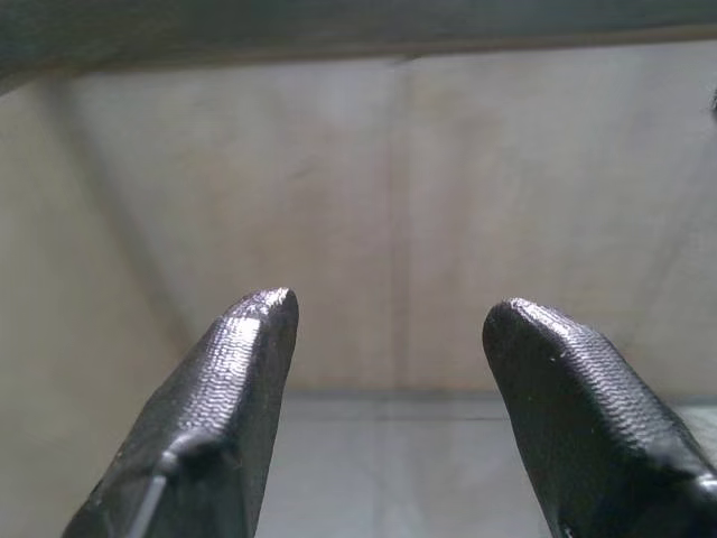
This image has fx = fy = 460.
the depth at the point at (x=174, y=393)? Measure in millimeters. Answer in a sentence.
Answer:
Looking through the camera, the point at (x=174, y=393) is about 63 mm away.
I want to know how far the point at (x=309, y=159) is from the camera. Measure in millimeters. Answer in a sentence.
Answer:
Seen from the camera, the point at (x=309, y=159) lies at a depth of 570 mm.
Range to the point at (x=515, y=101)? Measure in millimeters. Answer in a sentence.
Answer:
From where the picture was taken, the point at (x=515, y=101) is about 518 mm away.
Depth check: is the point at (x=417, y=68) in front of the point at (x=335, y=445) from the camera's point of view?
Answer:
Yes.
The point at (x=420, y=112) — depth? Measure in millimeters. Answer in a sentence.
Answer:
The z-distance from the camera to the point at (x=420, y=112) is 527 mm.
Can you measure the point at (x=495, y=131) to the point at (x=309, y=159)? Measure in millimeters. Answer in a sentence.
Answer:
The point at (x=309, y=159) lies at a distance from the point at (x=495, y=131) of about 230 mm.
